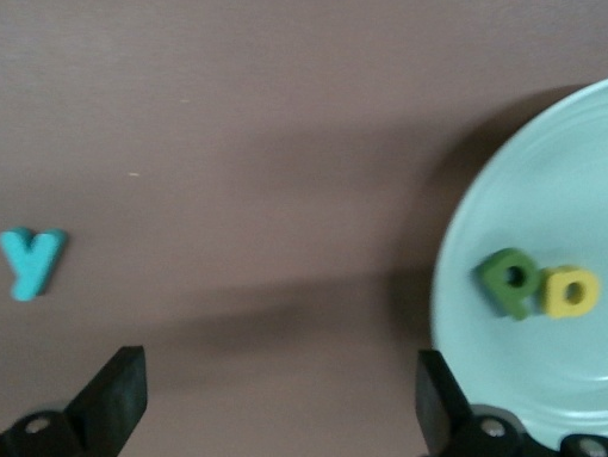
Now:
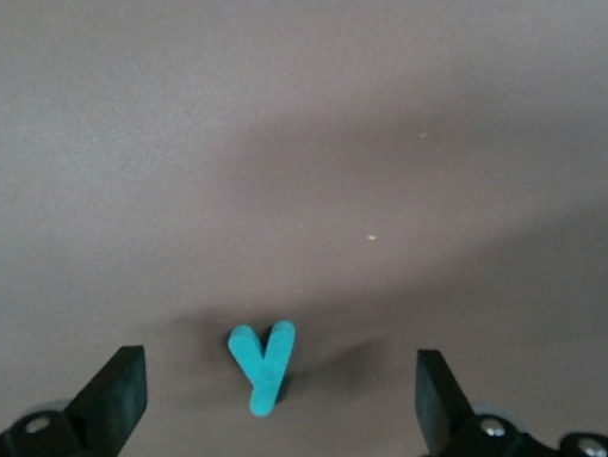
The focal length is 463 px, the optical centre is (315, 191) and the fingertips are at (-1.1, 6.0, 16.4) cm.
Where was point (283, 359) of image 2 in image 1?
[48, 258]
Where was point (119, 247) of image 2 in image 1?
out of view
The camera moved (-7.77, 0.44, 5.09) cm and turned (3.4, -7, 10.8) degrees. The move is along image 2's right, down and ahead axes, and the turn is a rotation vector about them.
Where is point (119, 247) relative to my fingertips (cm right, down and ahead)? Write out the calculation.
In image 1: out of view, so can't triangulate
Depth by eye ≈ 16.7 cm
Right of the camera = (x - centre x) * depth / focal length = (119 - 315) * 16.7 / 463 = -7.1 cm
Down from the camera = (y - centre y) * depth / focal length = (247 - 191) * 16.7 / 463 = 2.0 cm
From the fingertips = (right, down, depth) - fingertips = (-7.1, 2.0, 16.7) - (-1.1, 6.0, 16.4) = (-6.0, -4.0, 0.3) cm
Between the fingers? no
